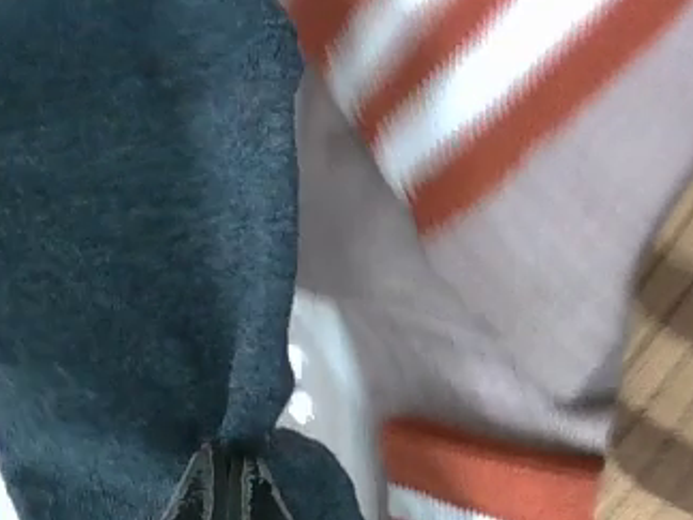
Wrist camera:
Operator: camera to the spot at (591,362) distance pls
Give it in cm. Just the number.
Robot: 15.5
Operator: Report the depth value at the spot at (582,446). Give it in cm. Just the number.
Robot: 16.5
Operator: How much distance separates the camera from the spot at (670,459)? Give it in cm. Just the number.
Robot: 15.0
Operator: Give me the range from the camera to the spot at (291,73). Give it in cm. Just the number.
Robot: 15.5
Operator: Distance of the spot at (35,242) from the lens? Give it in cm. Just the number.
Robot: 16.9
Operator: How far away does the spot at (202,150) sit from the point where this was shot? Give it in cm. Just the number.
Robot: 16.3
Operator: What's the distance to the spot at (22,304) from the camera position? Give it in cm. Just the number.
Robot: 17.0
